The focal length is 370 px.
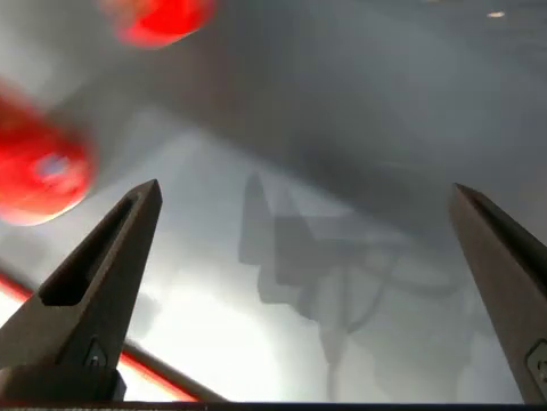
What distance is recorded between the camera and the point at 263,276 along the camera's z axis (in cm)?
25.2

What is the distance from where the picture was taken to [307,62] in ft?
0.942

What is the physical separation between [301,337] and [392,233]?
0.306 feet

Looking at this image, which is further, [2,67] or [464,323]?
[2,67]

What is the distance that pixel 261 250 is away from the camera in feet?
0.839

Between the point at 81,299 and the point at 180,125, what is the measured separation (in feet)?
0.710

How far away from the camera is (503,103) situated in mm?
274

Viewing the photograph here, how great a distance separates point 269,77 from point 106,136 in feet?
0.424

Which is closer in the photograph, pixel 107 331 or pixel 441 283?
pixel 107 331

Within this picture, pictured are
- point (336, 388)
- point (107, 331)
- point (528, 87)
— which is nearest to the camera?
point (107, 331)

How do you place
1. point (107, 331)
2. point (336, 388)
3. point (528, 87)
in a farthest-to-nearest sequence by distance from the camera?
point (528, 87)
point (336, 388)
point (107, 331)

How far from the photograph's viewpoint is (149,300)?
24.9 centimetres

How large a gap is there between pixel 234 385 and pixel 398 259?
5.31 inches

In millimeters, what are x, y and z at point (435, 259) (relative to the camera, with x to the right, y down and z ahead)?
(111, 37, 252)

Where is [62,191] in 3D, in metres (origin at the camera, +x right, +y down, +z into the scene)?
(-0.133, -0.009, 0.236)

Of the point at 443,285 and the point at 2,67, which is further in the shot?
the point at 2,67

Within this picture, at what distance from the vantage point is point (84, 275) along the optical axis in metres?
0.089

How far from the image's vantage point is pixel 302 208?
0.262 meters

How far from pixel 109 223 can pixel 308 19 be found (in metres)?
0.256

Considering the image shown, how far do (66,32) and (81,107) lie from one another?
0.069 meters

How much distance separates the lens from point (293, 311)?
246mm

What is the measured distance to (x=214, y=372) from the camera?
0.238 metres

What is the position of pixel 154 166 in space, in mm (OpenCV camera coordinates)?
(-86, -29, 271)
